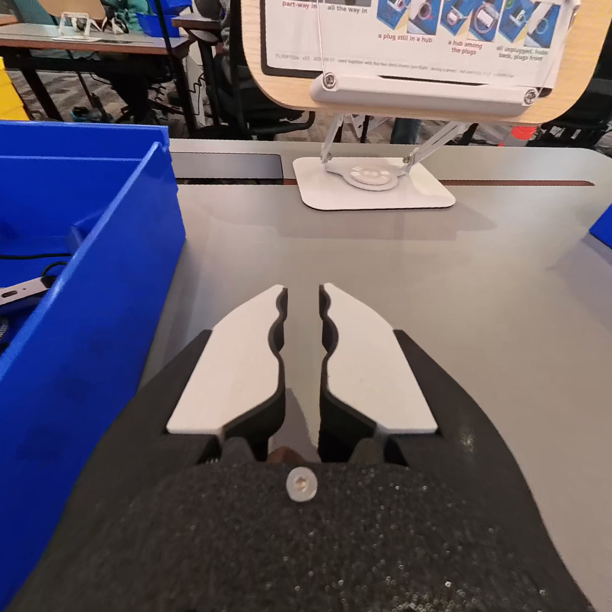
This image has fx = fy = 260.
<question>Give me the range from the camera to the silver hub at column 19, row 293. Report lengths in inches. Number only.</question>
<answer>7.4</answer>
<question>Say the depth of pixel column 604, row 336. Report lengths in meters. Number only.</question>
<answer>0.230</answer>
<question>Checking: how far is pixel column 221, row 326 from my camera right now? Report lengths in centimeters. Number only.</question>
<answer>9.6</answer>
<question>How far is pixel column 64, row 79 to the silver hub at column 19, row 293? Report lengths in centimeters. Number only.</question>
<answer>516.0</answer>
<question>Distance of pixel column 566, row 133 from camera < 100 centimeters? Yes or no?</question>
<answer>no</answer>
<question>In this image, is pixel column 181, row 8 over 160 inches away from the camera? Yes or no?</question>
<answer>no</answer>
